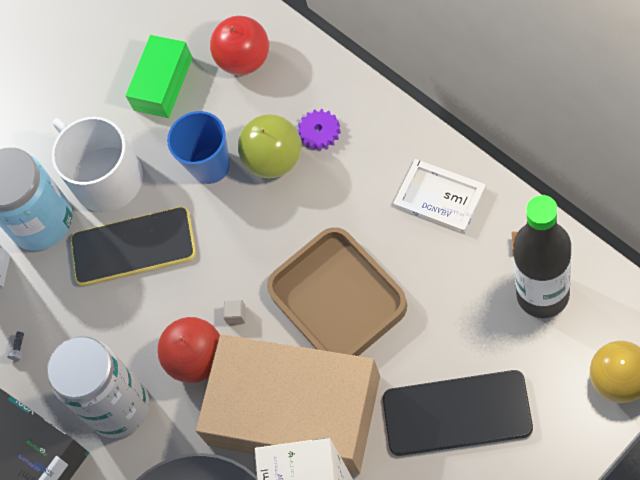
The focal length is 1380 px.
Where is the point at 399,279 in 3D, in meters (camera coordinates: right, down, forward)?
(0.092, 0.046, 1.597)

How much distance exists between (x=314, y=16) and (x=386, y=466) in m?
1.215

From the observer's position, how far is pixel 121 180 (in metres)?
1.646

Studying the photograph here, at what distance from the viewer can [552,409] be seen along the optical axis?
151.0 cm

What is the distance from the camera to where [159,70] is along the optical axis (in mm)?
1713

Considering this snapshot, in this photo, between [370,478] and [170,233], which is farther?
[170,233]

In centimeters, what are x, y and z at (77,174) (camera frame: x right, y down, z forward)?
(-30.0, -8.1, 171.3)

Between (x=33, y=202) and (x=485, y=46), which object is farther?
(x=485, y=46)

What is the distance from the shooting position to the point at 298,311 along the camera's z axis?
5.240ft

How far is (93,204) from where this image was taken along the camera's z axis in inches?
65.84

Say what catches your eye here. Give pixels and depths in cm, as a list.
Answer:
- box (287, 398): 149.4 cm
- ball (617, 371): 144.9 cm

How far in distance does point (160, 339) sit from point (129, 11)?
1.590 feet

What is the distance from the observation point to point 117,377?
146.2cm

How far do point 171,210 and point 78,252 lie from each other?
0.123m

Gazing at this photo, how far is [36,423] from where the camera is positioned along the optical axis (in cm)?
153.2

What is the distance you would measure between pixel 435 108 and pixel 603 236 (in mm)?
375

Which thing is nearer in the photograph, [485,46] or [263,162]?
[263,162]

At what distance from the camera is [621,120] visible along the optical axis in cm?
192.6
